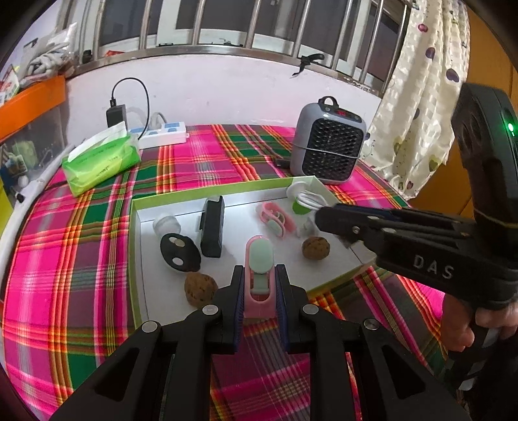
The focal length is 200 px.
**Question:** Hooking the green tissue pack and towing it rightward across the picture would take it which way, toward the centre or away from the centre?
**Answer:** toward the centre

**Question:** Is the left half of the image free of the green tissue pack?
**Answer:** no

